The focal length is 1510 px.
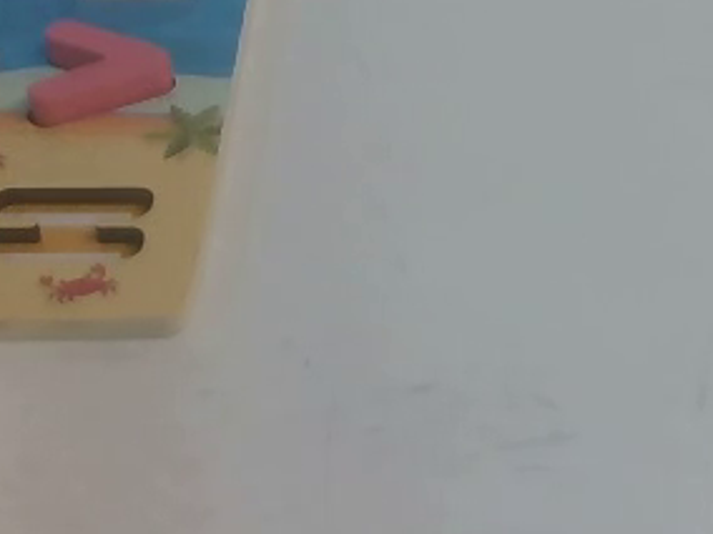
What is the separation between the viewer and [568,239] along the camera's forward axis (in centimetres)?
32.3

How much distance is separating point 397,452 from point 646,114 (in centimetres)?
11.8

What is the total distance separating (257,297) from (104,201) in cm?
4.6

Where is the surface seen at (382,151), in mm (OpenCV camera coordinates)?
(6, -27, 348)

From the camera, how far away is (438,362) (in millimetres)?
298

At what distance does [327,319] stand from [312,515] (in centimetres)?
5.0

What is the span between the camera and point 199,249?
1.060 feet

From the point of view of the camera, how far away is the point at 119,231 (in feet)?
1.077

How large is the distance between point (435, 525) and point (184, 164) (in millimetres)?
116

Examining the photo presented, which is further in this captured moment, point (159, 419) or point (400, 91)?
point (400, 91)

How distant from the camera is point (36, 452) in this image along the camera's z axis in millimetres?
287

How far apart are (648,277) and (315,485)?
8.6cm

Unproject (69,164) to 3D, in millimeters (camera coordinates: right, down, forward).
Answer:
(-65, -23, 346)

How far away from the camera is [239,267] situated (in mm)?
322

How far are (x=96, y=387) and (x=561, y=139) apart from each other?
122 mm

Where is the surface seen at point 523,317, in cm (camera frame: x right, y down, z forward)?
(3.4, 1.0, 30.6)

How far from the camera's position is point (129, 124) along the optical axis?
356mm

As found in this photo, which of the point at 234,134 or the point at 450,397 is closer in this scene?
the point at 450,397

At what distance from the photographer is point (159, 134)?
353mm

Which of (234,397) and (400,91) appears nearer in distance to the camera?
(234,397)

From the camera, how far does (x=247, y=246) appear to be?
32.6cm
